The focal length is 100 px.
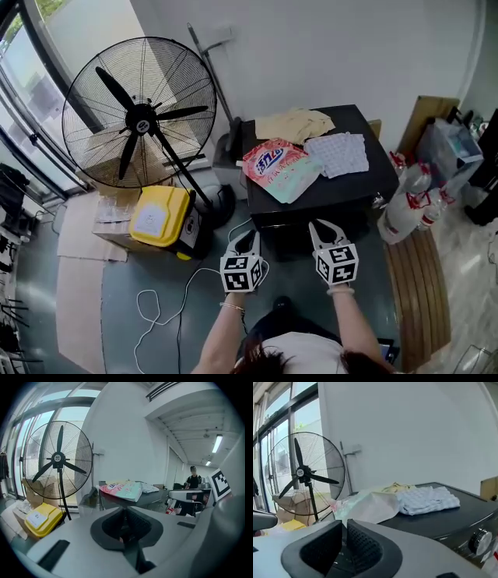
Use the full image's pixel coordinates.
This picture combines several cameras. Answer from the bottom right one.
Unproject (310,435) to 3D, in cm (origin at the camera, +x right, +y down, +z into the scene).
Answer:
(-57.4, -40.7, 67.9)

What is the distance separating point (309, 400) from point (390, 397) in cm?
149.9

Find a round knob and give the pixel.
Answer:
(479, 541)

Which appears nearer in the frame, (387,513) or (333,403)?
(387,513)

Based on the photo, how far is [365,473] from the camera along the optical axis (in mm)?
925

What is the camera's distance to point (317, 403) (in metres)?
1.14

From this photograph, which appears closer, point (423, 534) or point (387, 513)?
point (423, 534)

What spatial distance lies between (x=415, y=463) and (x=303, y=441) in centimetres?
106.4

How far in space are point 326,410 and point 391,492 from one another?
3.697ft

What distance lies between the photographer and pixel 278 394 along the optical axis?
109.0 centimetres

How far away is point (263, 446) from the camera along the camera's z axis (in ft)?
4.26

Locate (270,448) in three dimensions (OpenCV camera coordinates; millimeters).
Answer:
(-2356, -716, 1271)

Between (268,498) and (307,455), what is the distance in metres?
2.31

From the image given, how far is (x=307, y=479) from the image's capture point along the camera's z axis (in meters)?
0.69

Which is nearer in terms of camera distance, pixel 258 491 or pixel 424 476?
pixel 424 476

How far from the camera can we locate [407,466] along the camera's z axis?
35.09 inches

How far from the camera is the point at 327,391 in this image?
2.645ft

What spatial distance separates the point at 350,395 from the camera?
811mm
